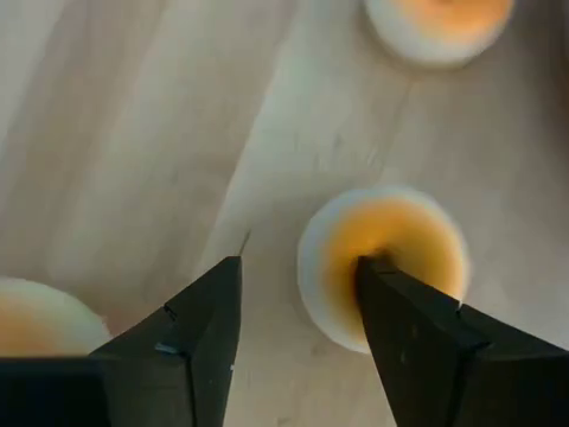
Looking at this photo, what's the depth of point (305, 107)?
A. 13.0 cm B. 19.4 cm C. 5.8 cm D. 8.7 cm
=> A. 13.0 cm
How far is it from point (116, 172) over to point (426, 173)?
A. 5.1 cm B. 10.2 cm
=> B. 10.2 cm
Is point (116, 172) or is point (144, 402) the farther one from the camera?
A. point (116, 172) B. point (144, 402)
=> A. point (116, 172)
